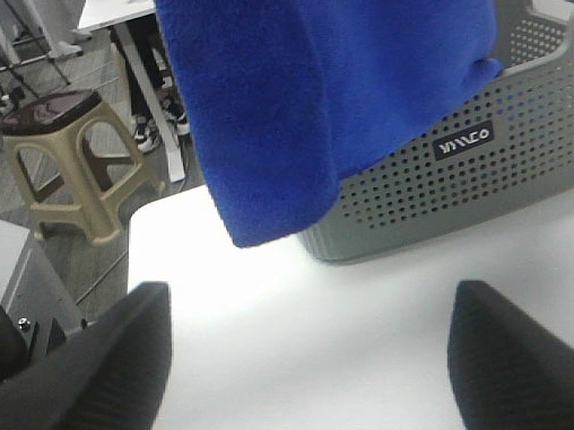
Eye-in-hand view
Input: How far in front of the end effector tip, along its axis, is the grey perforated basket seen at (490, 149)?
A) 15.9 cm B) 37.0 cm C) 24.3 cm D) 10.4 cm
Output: B
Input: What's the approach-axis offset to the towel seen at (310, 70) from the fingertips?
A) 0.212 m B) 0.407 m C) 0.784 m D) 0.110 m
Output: D
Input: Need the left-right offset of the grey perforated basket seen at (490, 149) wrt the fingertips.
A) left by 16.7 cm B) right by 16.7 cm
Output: B
